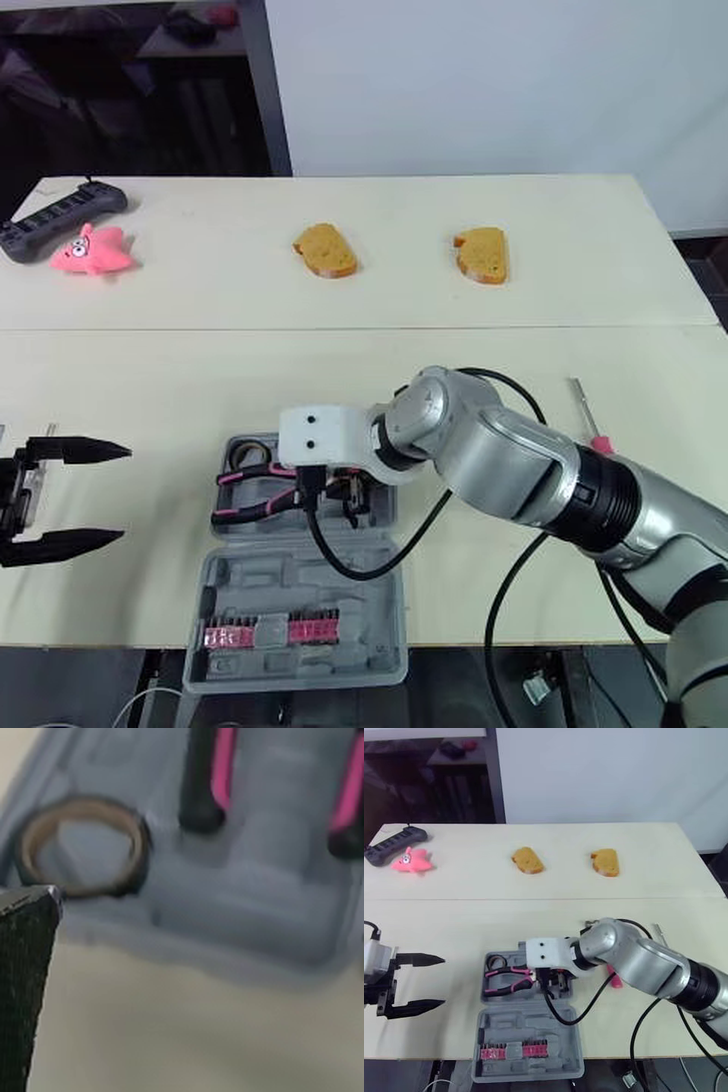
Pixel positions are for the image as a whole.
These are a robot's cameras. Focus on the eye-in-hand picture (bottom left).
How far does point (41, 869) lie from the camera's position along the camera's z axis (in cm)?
23.2

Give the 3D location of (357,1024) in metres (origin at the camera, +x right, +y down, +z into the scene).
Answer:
(0.052, 0.034, 0.214)

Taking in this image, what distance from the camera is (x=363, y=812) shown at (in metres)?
0.178

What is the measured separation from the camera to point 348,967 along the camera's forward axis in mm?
210

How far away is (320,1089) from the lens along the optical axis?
20.4 cm

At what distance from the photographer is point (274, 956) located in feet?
0.718

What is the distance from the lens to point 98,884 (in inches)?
9.04

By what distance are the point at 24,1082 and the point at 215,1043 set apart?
0.124m

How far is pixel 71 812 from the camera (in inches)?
9.58

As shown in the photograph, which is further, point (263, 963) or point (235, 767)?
point (235, 767)

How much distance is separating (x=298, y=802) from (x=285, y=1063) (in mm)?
92

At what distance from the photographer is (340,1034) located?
0.696 feet

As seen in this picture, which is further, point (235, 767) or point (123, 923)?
point (235, 767)

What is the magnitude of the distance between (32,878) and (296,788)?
0.315ft

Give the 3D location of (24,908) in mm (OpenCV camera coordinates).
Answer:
(-19, 0, 91)

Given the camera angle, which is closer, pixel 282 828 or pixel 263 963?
pixel 263 963

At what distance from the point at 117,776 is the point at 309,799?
0.222ft
